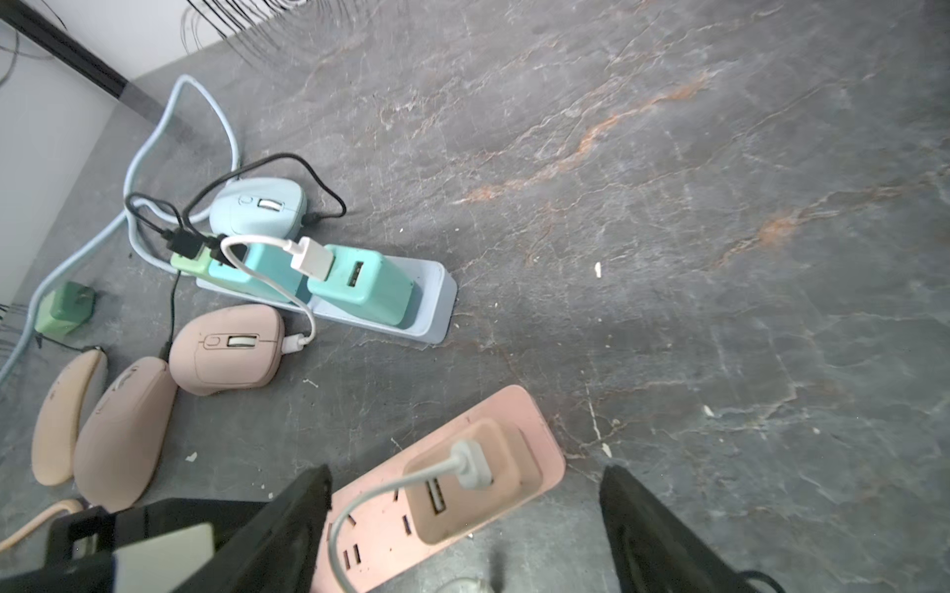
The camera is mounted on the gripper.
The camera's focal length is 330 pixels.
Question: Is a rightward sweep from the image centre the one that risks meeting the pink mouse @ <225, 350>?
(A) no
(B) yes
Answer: A

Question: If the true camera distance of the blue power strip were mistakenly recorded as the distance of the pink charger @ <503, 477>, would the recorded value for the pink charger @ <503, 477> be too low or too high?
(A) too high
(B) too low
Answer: A

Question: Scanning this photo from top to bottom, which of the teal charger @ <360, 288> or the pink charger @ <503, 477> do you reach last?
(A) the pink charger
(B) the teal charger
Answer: A

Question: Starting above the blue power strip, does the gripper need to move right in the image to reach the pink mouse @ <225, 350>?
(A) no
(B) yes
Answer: A

